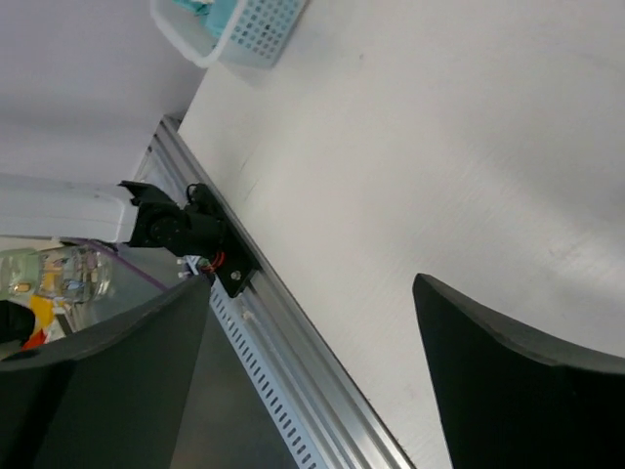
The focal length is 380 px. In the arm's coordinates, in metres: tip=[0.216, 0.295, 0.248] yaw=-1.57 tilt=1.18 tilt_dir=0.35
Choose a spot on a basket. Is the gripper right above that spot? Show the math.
Basket: at (240, 34)
Spot straight below the gripper: (487, 290)
Offset right in the image: about -0.235 m
Offset up in the image: about 0.314 m
Image right, in the arm's axes = (cos(yaw), sin(yaw)) = (cos(-1.57), sin(-1.57)) = (0.001, -1.000)
Image up, in the arm's axes = (-sin(yaw), cos(yaw)) = (1.000, 0.001)
Move = offset right * image right + offset up * image up = -0.235 * (0.001, -1.000) + 0.314 * (1.000, 0.001) = (0.314, 0.235) m
Target = tip + move = (0.216, 0.295) + (0.314, 0.235) = (0.530, 0.530) m
Length of the move = sqrt(0.314^2 + 0.235^2) = 0.392 m
Lined up (within 0.02 m)? 0.392 >= 0.02, so no
